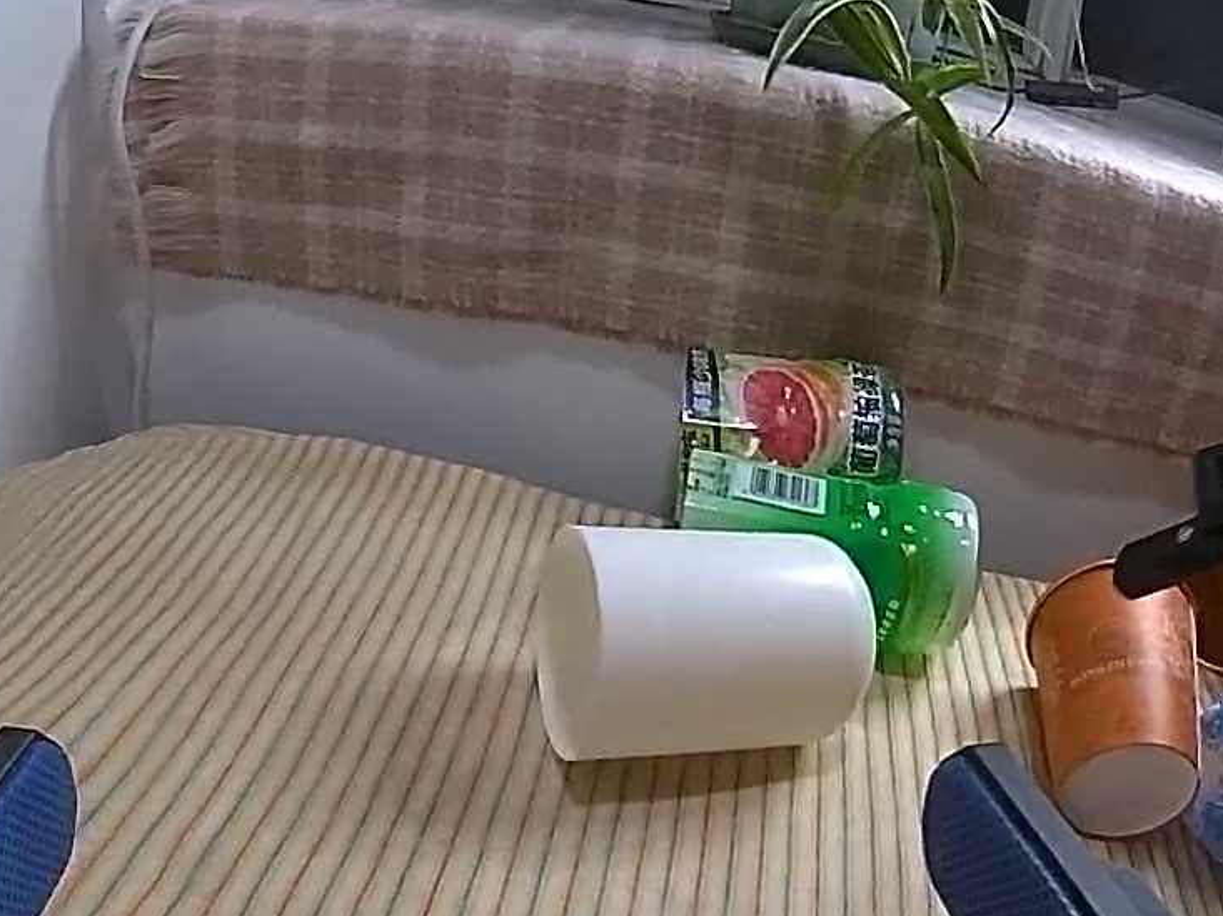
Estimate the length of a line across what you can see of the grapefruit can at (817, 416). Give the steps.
Actual span ≈ 9.3 cm
Opposite edges: (683, 405), (903, 424)
Apparent span = √((903 - 683)² + (424 - 405)²) = 221 px
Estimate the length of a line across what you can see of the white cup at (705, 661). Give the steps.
Actual span ≈ 6.7 cm
Opposite edges: (705, 533), (705, 751)
Apparent span = 751 - 533 = 218 px
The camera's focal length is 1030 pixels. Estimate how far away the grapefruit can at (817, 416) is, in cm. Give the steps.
Depth = focal length · actual span / apparent span = 1030 · 9.3 / 221 = 43.3 cm
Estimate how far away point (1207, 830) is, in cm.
27.9
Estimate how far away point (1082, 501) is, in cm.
45.9
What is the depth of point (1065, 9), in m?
0.967
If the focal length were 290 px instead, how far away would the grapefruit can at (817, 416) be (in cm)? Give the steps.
Depth = focal length · actual span / apparent span = 290 · 9.3 / 221 = 12.2 cm
